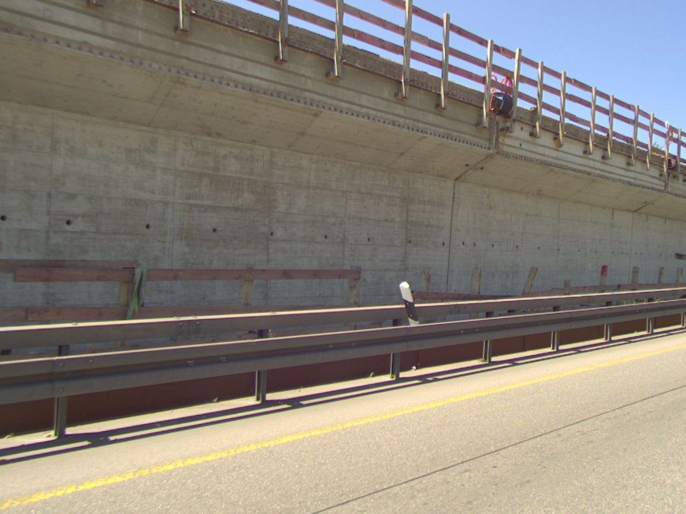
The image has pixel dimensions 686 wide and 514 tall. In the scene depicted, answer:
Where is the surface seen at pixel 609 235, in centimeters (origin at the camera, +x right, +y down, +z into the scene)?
(871, -68, 1851)

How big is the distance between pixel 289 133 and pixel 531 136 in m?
6.56

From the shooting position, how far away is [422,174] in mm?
12595

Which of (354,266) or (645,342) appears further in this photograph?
(645,342)

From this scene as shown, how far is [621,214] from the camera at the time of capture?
19.1 meters

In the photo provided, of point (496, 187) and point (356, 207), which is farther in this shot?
point (496, 187)

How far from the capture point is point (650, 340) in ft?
36.3

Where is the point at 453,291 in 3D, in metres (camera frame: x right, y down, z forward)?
(2.61, 0.77, 13.42)

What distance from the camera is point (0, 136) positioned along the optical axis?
7437mm

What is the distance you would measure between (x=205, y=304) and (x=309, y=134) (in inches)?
131

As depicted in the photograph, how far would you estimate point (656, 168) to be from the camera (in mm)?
18277

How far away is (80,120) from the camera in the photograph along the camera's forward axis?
8.07 metres

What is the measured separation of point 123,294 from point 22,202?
2073 millimetres

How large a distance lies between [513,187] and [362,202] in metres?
5.33

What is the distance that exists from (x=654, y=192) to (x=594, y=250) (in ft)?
9.94

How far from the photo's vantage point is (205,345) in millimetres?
7672

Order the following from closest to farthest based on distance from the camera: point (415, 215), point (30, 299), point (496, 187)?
1. point (30, 299)
2. point (415, 215)
3. point (496, 187)

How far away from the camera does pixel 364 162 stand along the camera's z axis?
450 inches

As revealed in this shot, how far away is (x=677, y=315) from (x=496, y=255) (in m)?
5.14

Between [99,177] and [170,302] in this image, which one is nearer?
[99,177]

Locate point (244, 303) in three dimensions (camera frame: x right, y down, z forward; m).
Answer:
(-1.38, 0.63, 8.07)

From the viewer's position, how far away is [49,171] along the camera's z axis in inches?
309

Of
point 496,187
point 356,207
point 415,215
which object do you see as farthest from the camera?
point 496,187
